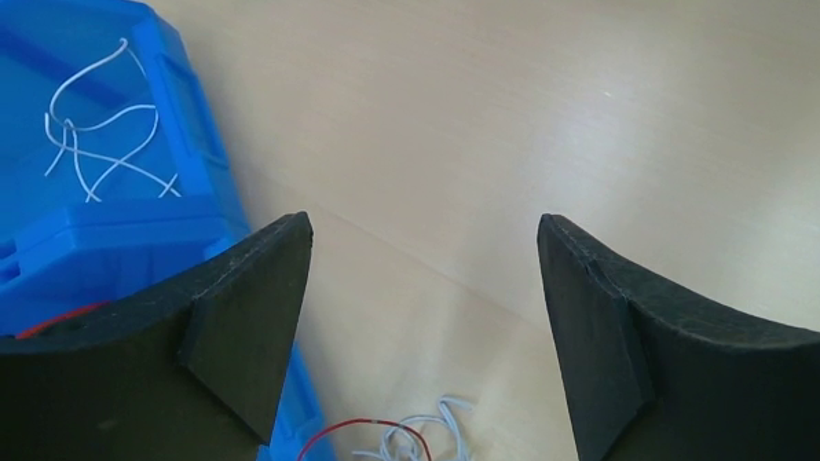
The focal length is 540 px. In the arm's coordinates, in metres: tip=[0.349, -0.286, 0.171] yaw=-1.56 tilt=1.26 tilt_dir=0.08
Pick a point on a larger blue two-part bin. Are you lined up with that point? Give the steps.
Larger blue two-part bin: at (74, 253)
Spot straight below the gripper: (493, 294)
Error right in the picture ≈ -0.158 m
Error up in the picture ≈ 0.007 m
Picture right, in the arm's axes = (cos(yaw), sin(yaw)) = (cos(-1.56), sin(-1.56)) = (0.011, -1.000)
Picture up, in the arm's axes = (-sin(yaw), cos(yaw)) = (1.000, 0.011)
Move = error right × picture right + error up × picture up = -0.158 × (0.011, -1.000) + 0.007 × (1.000, 0.011) = (0.005, 0.158) m
Goal = tip + move = (0.349, -0.286) + (0.005, 0.158) = (0.354, -0.128) m
Length of the move = √(0.005² + 0.158²) = 0.158 m
Lined up (within 0.02 m)? 0.158 ≥ 0.02, so no
